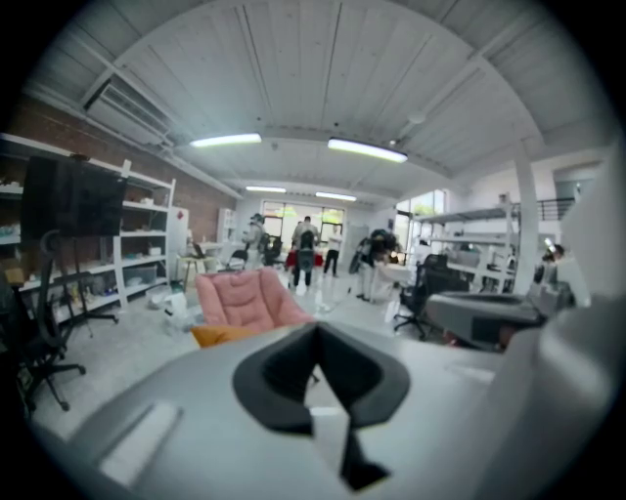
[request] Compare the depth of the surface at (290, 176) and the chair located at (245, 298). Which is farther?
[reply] the surface at (290, 176)
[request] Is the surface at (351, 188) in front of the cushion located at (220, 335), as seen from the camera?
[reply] no
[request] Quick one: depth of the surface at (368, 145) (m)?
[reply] 1.690 m
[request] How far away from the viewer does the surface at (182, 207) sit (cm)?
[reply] 279.1 cm
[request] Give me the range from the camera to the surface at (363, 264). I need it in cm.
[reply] 273.7 cm
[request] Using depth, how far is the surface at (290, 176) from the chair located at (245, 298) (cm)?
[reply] 370.7 cm
